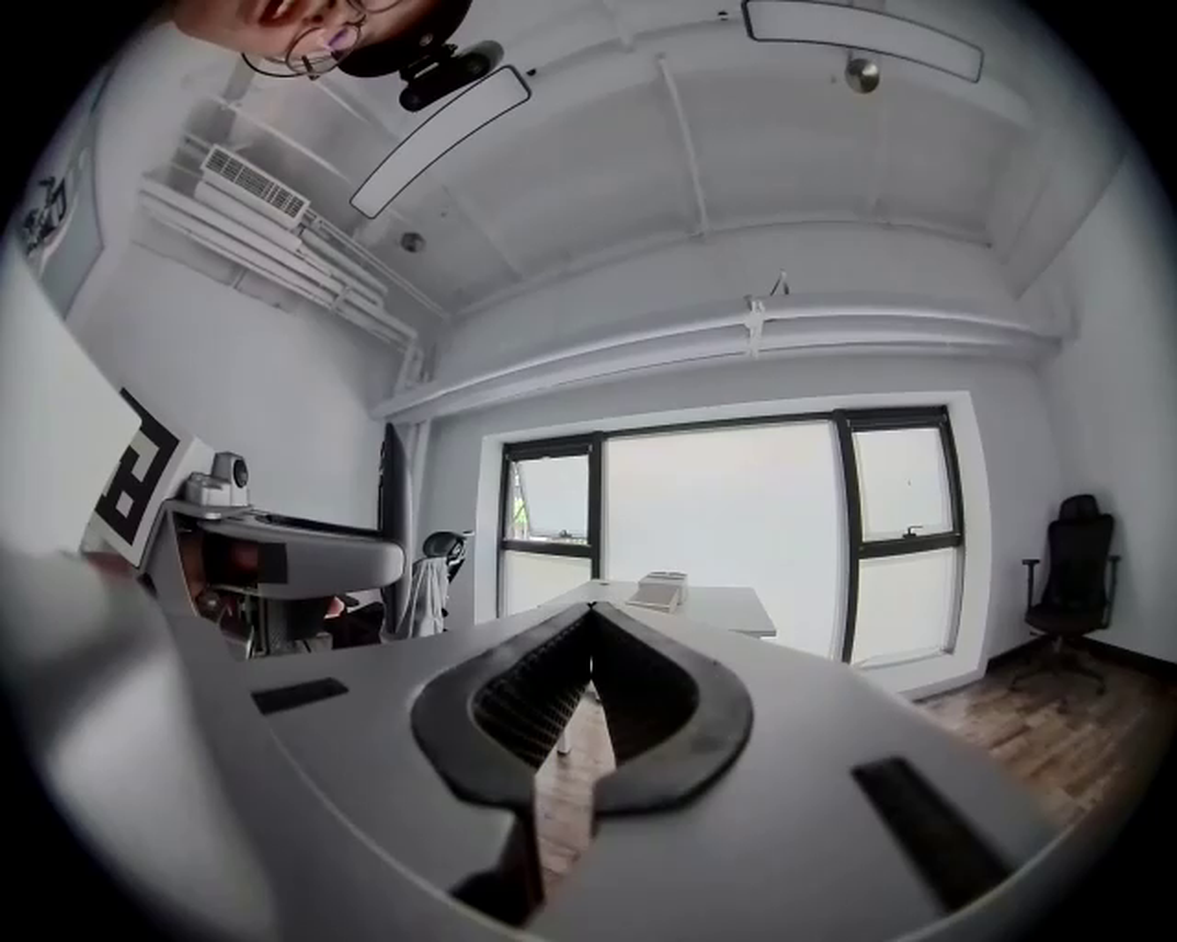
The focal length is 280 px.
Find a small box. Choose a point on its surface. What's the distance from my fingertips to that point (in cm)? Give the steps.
Where the fingertips would meet: pixel (575, 600), depth ≈ 10.7 cm
Small box: pixel (657, 589), depth ≈ 113.3 cm
Forward = object depth − fingertip depth = 113.3 − 10.7 = 102.6 cm
Right of the fingertips ≈ 29.0 cm
Down from the fingertips ≈ 46.7 cm
Total distance = √(forward² + right² + down²) = √(102.6² + 29.0² + 46.7²) = 116.4 cm
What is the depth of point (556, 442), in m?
2.211
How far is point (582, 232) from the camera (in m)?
1.755
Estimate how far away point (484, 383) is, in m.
1.801
